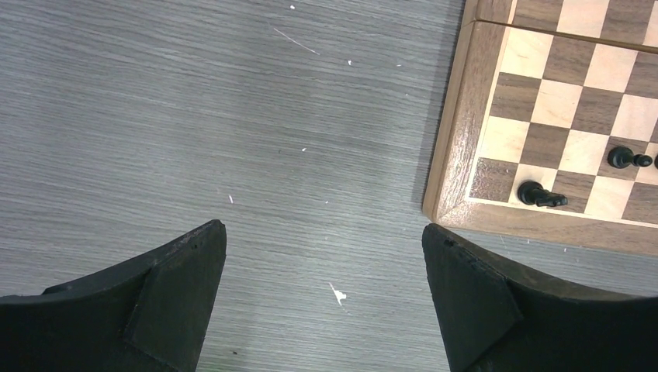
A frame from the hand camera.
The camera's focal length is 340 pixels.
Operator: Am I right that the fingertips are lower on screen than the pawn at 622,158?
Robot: yes
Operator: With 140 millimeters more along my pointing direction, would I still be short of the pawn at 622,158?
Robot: no
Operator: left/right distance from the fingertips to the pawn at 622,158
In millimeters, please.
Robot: right 211
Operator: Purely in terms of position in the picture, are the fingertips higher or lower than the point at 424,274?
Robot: higher
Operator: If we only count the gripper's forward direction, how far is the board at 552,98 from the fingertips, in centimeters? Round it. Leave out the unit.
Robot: 11
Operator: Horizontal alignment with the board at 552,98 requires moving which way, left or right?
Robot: right
